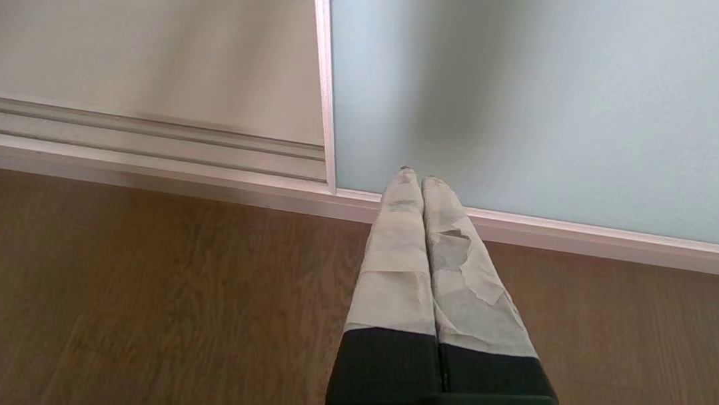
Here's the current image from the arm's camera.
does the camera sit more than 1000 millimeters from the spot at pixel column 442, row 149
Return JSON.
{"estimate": false}
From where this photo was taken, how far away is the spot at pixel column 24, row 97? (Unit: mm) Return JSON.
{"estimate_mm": 765}
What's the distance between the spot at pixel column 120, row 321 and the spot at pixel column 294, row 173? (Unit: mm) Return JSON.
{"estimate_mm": 353}
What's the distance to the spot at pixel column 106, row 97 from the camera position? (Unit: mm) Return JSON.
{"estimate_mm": 770}
